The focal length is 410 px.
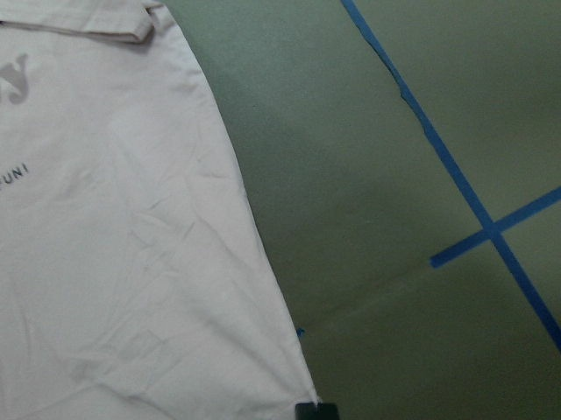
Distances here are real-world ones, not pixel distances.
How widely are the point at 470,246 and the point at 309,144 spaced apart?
0.162 meters

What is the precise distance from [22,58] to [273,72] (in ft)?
0.818

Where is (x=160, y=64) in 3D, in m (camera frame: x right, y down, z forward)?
(-0.115, -0.138, 0.386)

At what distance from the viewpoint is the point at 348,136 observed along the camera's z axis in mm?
365

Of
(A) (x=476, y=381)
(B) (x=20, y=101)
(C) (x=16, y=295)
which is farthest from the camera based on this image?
(B) (x=20, y=101)

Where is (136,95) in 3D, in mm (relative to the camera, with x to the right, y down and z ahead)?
(-136, -106, 380)

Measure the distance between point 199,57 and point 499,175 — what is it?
11.49 inches

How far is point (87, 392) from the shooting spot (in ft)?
1.074

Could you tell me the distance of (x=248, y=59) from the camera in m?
0.383

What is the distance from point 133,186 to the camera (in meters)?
0.358

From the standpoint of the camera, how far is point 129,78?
0.384 m

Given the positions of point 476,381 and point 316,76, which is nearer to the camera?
point 476,381

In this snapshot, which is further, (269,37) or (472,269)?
(269,37)

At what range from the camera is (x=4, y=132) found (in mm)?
383

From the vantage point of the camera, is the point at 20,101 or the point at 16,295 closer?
the point at 16,295

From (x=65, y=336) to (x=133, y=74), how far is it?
0.796 ft

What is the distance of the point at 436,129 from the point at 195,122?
8.52 inches

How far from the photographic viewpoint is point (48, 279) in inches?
13.85

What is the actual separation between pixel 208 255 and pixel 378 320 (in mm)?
150

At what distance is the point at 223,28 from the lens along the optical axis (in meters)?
0.390

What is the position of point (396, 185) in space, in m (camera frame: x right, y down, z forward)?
(0.100, -0.020, 0.354)

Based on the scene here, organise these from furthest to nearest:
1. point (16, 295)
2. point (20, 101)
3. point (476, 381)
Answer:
point (20, 101) > point (16, 295) > point (476, 381)

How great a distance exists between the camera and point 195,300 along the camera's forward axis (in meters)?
0.322
